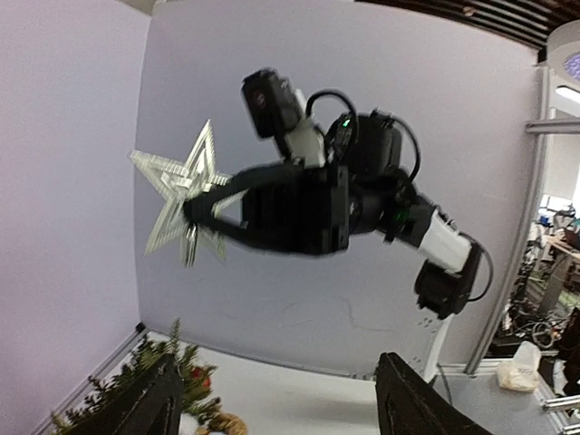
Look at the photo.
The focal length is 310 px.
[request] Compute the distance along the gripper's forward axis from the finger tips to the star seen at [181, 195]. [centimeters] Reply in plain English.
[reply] Counting only the direction the gripper points, the star seen at [181, 195] is ahead of the jaw tips by 12.8 cm.
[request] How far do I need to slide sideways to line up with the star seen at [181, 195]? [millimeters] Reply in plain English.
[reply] The side-to-side move that centers the gripper on the star seen at [181, 195] is 69 mm left.
